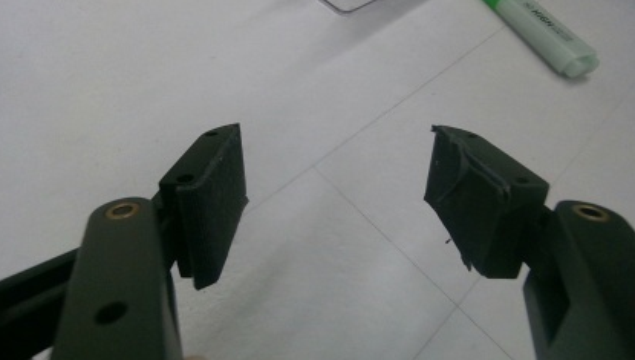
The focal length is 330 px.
Would you say pixel (323, 164) lies more than 100 millimeters from where the camera is? Answer: yes
I need to know: is pixel (170, 207) over 40 millimeters from the camera? Answer: yes
Measured from the camera, is pixel (305, 85) farther than pixel (198, 346)? Answer: yes
